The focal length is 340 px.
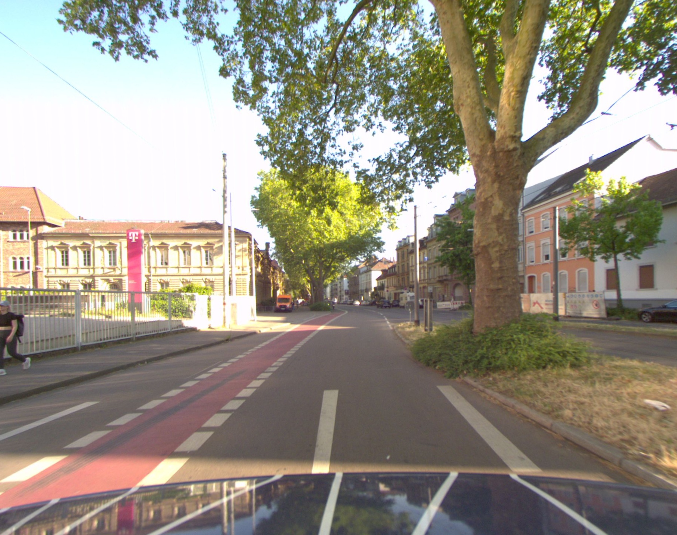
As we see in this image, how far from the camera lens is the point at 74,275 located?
137ft

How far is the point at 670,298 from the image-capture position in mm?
24032

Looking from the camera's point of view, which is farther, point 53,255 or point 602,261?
point 53,255

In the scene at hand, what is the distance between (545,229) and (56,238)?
56.7 m

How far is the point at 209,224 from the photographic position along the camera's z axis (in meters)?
47.3

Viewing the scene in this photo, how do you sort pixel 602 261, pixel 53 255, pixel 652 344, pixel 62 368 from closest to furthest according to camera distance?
pixel 62 368 → pixel 652 344 → pixel 602 261 → pixel 53 255

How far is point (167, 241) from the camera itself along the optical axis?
4328 centimetres

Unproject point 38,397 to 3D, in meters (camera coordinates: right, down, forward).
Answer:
(-5.84, 2.55, 6.39)

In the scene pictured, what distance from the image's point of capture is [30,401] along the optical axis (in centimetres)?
620

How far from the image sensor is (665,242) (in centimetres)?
2469

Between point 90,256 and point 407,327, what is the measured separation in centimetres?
4256

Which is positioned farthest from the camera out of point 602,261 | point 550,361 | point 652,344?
point 602,261

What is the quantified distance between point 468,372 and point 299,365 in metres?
4.39

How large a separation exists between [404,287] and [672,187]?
157 feet

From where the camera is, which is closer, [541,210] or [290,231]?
[541,210]

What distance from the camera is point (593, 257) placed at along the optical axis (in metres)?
26.4

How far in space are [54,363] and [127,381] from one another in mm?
3377

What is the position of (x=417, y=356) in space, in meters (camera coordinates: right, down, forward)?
(1.95, 2.24, 8.20)

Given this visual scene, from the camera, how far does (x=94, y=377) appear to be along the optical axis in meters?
7.85

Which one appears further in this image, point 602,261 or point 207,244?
point 207,244

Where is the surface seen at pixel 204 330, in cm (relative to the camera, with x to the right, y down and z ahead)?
(-740, 353, 1850)

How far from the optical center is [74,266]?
41937 mm

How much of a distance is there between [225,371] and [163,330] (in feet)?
27.6
